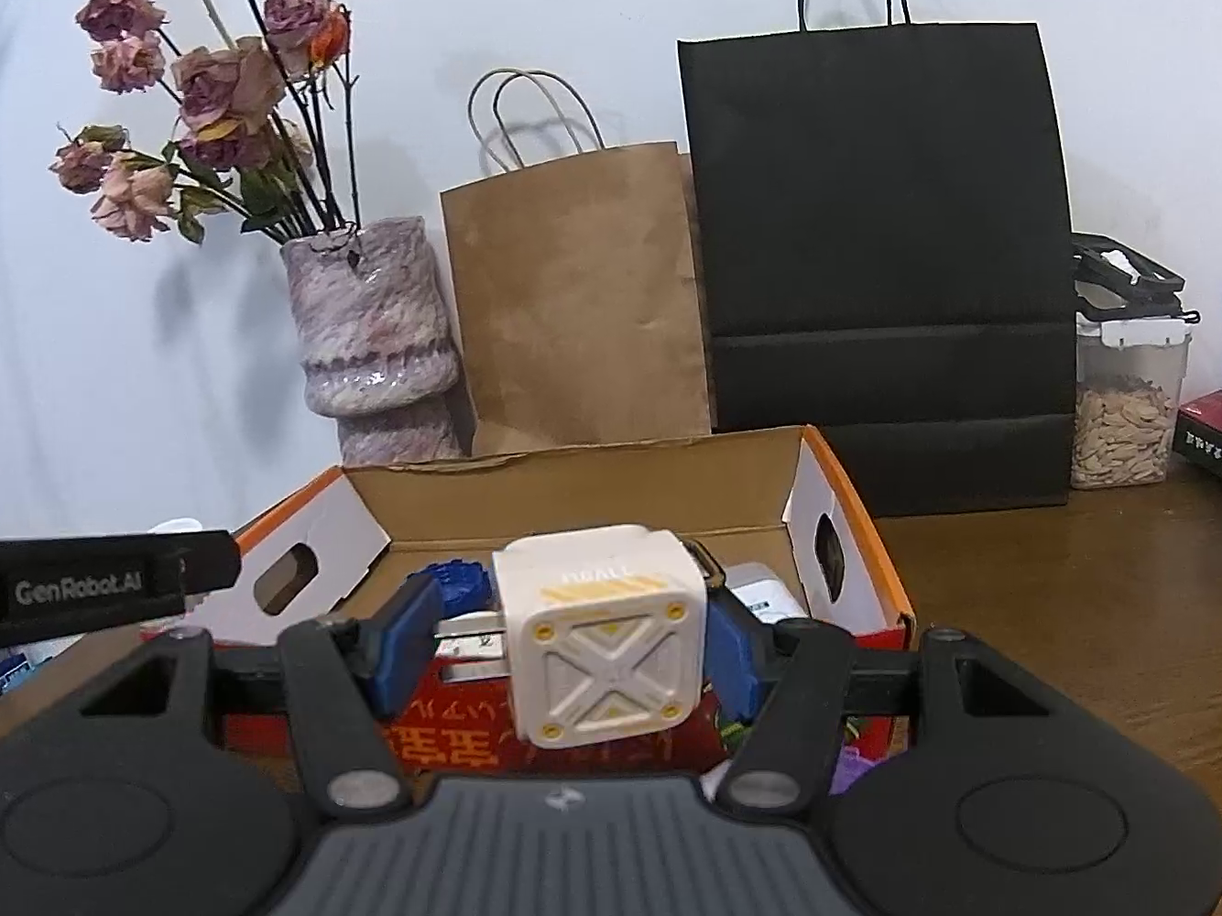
As the camera sees it, getting the black paper bag seen at (888, 261) to the brown paper bag seen at (572, 253) takes a move of 20.0 centimeters to the left, 2.6 centimeters up and 11.2 centimeters forward.
from the camera's view, the marbled vase is, relative to the white cube-shaped charger, on the left.
Vertical direction in the photo, the black paper bag seen at (888, 261) to the white cube-shaped charger: down.
the white cube-shaped charger is the destination; in depth from the camera, the brown paper bag seen at (572, 253) goes closer
